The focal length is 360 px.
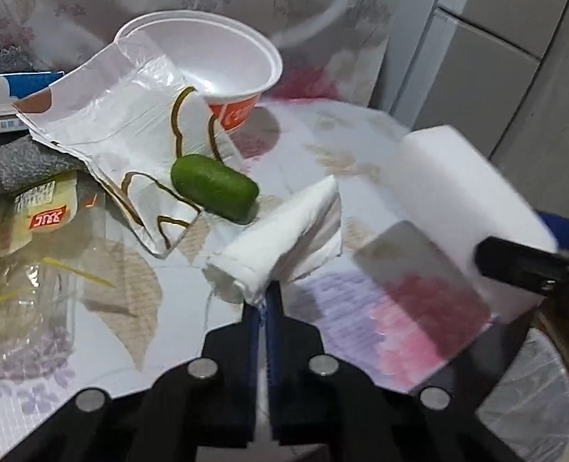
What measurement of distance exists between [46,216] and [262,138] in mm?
223

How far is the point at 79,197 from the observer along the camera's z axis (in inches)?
6.64

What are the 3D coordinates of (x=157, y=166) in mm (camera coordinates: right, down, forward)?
(-87, -44, 232)

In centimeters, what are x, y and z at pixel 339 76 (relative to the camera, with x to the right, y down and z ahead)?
(7.5, -20.2, 43.2)

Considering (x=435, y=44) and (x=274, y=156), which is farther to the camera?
(x=435, y=44)

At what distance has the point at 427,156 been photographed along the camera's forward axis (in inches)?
5.94

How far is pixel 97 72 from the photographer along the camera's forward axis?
0.201 meters

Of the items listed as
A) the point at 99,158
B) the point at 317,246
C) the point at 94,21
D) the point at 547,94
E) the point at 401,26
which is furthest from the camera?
the point at 547,94

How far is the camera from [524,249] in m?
0.126

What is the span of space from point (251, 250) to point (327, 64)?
38.1 cm

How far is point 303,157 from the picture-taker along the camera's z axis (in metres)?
0.323

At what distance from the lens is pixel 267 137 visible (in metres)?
0.336

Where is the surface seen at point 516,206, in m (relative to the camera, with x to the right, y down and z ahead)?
(0.120, -0.011, 0.155)

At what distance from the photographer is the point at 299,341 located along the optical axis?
9.1 centimetres

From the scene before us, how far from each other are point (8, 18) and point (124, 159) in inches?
7.34

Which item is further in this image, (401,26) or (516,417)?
(401,26)

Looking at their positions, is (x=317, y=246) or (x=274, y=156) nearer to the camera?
(x=317, y=246)

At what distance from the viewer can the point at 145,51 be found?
0.210 metres

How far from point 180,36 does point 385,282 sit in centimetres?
29.3

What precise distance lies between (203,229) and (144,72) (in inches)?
4.55

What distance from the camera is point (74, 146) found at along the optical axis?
0.569 ft

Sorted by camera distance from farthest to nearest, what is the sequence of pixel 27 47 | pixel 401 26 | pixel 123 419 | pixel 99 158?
1. pixel 401 26
2. pixel 27 47
3. pixel 99 158
4. pixel 123 419

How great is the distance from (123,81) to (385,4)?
348 mm
